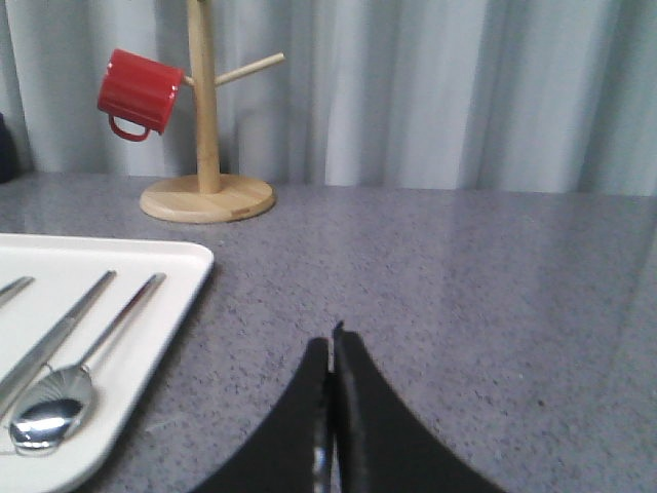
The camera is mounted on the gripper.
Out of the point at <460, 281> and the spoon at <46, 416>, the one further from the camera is the point at <460, 281>.
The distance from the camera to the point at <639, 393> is 305 mm.
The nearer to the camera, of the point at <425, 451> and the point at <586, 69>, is the point at <425, 451>.
